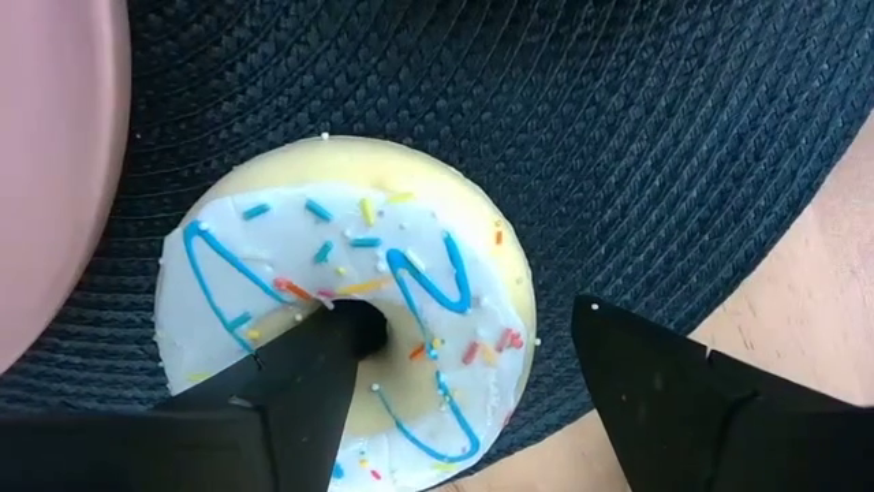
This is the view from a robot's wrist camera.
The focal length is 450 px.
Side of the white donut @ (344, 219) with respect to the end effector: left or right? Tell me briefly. Left, judging by the image.
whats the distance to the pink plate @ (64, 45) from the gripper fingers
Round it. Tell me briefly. 11 cm away.
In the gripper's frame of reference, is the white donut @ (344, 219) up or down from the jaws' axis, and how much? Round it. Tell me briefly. A correction of 3 cm up.
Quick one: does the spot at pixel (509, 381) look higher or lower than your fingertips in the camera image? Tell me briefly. The spot at pixel (509, 381) is lower in the camera image.
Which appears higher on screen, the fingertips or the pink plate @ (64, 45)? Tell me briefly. The pink plate @ (64, 45) is higher in the shot.
